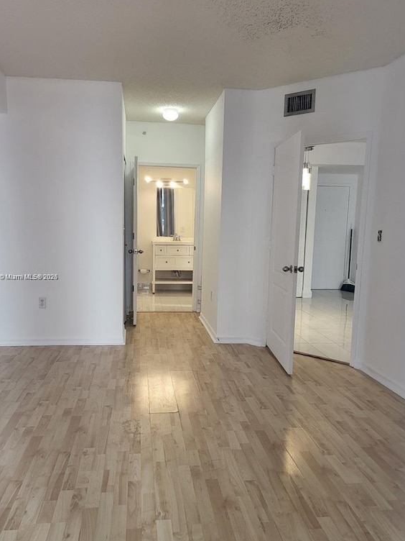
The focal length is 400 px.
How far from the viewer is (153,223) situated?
24.8ft

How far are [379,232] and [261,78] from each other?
1.74 m

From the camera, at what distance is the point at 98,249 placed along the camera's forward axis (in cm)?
408

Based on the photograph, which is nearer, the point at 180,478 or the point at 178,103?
the point at 180,478

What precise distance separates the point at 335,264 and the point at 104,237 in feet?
18.0

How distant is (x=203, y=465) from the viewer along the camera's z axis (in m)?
2.10

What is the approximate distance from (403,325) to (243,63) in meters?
2.46

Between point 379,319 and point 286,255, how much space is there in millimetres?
931

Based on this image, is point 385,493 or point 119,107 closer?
point 385,493

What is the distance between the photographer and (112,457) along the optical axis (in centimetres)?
214

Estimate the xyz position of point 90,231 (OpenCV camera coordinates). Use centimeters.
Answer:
(-114, -40, 404)

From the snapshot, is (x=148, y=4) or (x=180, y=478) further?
(x=148, y=4)

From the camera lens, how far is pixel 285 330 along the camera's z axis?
354 cm

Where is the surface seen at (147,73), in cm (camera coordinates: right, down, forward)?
(-49, -176, 360)

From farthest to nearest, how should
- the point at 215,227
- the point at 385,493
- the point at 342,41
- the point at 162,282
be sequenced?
1. the point at 162,282
2. the point at 215,227
3. the point at 342,41
4. the point at 385,493

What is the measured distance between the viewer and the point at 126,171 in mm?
5397

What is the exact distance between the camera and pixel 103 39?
2923 millimetres

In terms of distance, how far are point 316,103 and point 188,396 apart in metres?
2.81

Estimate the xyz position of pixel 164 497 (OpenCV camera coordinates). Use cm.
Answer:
(-18, 106, 184)

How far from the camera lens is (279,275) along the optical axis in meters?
3.78

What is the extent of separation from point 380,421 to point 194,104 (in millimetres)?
3657

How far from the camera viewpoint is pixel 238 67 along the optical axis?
3.44 m

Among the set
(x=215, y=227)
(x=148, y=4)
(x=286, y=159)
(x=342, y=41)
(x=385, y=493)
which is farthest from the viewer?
(x=215, y=227)
